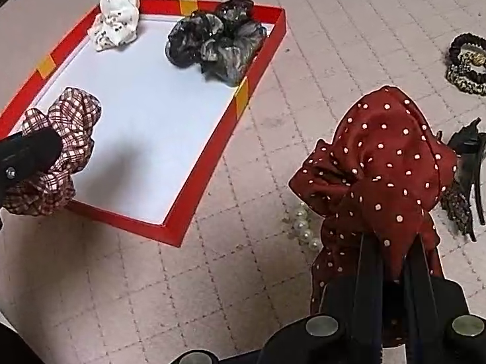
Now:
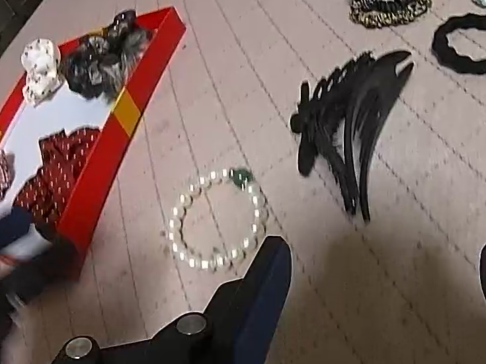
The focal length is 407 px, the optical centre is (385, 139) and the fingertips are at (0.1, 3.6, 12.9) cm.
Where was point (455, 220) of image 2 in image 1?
out of view
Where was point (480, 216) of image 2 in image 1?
out of view
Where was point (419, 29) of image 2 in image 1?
out of view
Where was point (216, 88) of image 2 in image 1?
[328, 103]
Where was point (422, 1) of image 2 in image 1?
out of view
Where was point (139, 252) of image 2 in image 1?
[258, 232]
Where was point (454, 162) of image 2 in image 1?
out of view
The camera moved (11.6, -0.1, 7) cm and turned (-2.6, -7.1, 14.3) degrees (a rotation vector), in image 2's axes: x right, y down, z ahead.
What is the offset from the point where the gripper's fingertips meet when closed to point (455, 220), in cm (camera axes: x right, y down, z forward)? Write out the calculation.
In image 1: out of view, so can't triangulate
Depth ≈ 19.5 cm
Right of the camera ≈ 3.5 cm
Down from the camera ≈ 4.0 cm
From the fingertips = (right, down, depth) − fingertips = (3.5, 4.0, 19.5) − (0.1, 3.6, 12.9) = (3.4, 0.4, 6.6) cm
If I closed now, would that point be between the fingertips? no
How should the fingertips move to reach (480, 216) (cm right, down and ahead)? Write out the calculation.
In image 1: out of view, so can't triangulate
Depth ≈ 19.4 cm
Right of the camera ≈ 4.7 cm
Down from the camera ≈ 3.8 cm
From the fingertips = (right, down, depth) − fingertips = (4.7, 3.8, 19.4) − (0.1, 3.6, 12.9) = (4.6, 0.2, 6.5) cm
If I closed now, would that point be between the fingertips? no
